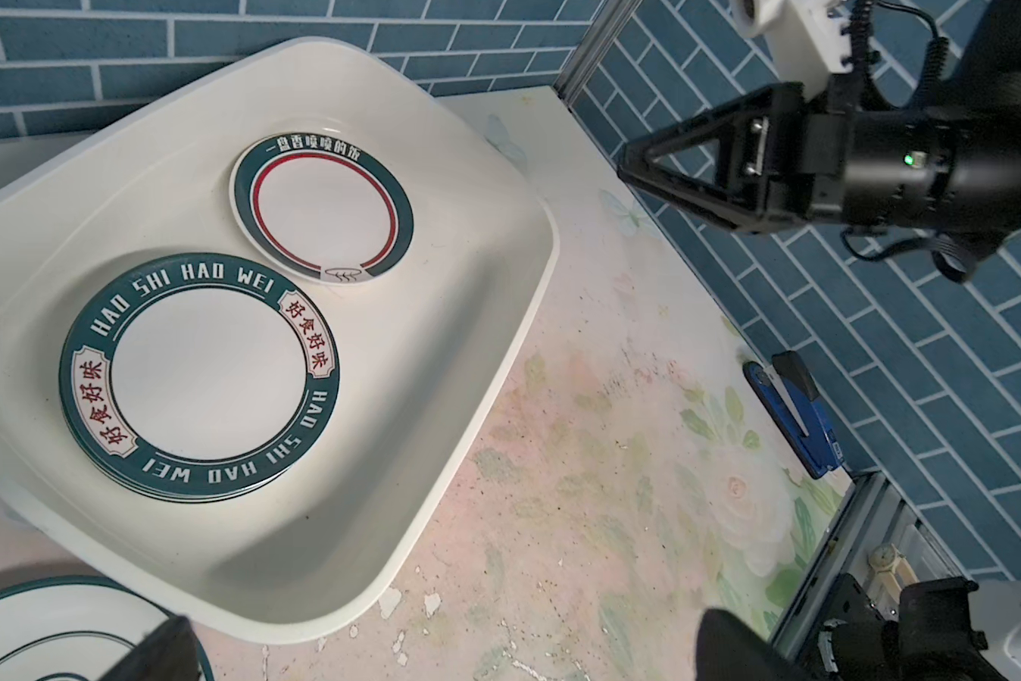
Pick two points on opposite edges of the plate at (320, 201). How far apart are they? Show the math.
Actual size ≈ 17.7 cm
Opposite edges: (239, 157), (403, 255)
Apparent size = √((403 - 239)² + (255 - 157)²) = 191 px
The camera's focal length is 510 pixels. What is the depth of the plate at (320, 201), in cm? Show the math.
Distance = focal length · actual size / apparent size = 510 · 17.7 / 191 = 47.3 cm
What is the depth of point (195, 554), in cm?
34.1
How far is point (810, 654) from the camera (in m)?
0.52
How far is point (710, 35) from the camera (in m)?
0.71
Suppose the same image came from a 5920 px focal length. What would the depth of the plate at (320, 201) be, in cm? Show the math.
Distance = focal length · actual size / apparent size = 5920 · 17.7 / 191 = 548.6 cm
